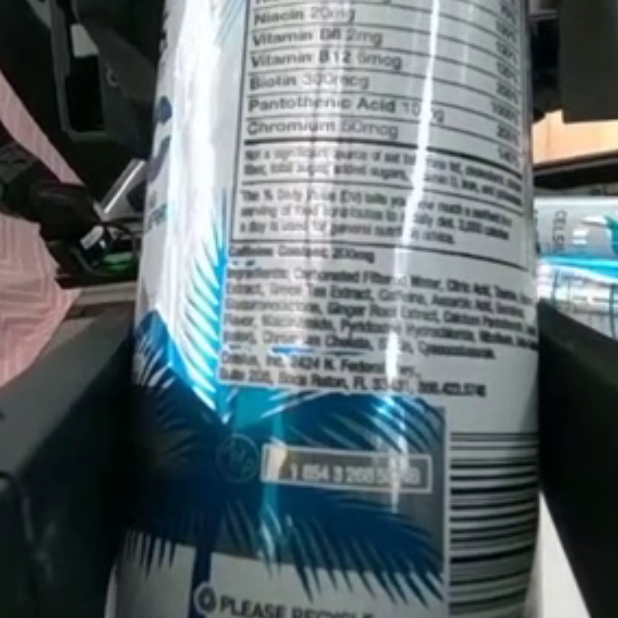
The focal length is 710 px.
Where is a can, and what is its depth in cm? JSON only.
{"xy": [336, 499], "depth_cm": 7.3}
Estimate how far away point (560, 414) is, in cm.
8.8
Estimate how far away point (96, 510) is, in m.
0.078
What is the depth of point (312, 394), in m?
0.076
